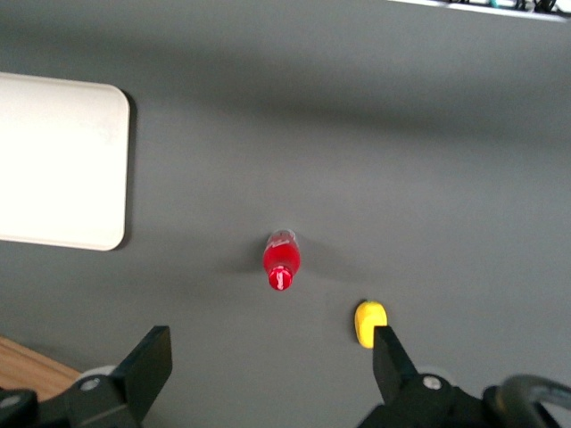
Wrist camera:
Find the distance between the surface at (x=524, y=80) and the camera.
Roughly 54.6 cm.
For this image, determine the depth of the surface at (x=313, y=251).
Roughly 58.2 cm.
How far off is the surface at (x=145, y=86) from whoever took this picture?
Roughly 54.1 cm.
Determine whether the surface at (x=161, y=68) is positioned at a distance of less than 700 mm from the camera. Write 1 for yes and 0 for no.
1
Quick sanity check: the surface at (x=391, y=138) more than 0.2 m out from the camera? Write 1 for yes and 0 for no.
1
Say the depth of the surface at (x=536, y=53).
Roughly 54.0 cm.
